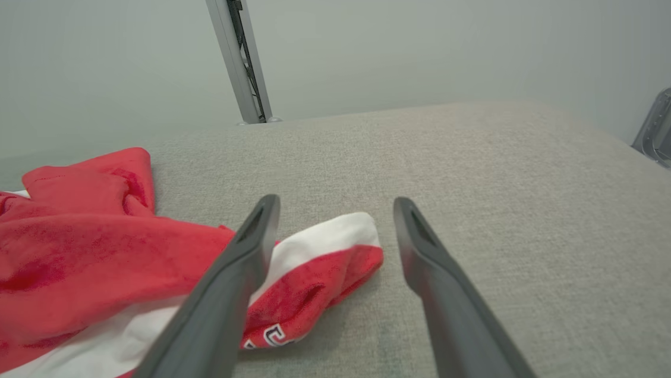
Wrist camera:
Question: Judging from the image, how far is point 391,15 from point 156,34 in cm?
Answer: 47.2 cm

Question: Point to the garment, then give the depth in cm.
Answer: 331,272, 12.3 cm

